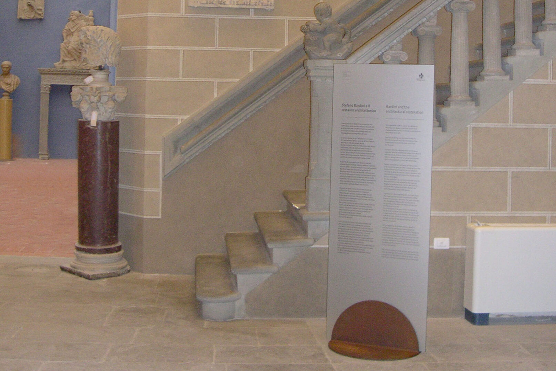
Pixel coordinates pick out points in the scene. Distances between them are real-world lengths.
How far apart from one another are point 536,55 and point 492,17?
1.19 ft

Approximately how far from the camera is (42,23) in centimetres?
1432

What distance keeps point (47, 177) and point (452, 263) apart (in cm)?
815

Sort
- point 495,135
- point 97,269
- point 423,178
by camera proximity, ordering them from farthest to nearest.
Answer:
point 97,269, point 495,135, point 423,178

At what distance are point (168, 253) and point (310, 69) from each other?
2.05 m

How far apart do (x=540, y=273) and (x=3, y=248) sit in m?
4.35

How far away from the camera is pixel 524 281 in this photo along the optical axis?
13.3ft

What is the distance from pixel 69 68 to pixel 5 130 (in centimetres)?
172

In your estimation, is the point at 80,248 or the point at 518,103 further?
the point at 80,248

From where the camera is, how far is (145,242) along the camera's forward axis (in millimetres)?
5375

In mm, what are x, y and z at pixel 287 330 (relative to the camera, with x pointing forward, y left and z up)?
(4004, -52, -829)

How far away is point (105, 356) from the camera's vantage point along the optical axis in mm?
3518

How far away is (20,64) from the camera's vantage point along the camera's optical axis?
47.0ft

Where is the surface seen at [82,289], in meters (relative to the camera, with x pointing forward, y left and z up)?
(4.84, 1.35, -0.72)

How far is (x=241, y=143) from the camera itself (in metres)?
5.37

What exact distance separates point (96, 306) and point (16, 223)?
3.17m

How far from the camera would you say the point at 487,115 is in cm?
421

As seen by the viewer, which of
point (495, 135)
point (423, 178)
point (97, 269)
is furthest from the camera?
point (97, 269)

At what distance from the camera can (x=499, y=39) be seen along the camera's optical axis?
13.5 feet

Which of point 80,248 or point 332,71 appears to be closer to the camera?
point 332,71

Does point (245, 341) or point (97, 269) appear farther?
point (97, 269)

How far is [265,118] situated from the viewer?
5355 mm

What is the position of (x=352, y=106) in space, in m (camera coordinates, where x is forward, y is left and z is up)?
(3.64, -0.39, 0.41)
